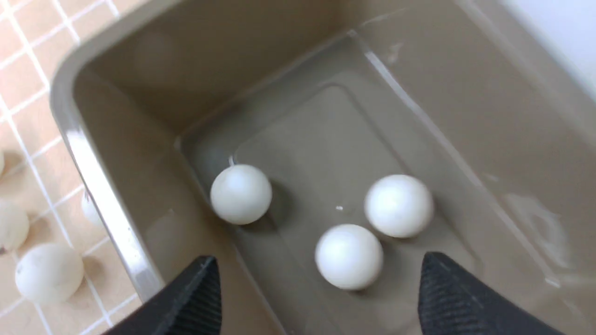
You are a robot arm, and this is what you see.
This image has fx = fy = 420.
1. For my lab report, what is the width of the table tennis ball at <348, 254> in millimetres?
42 millimeters
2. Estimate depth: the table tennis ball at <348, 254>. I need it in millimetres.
254 millimeters
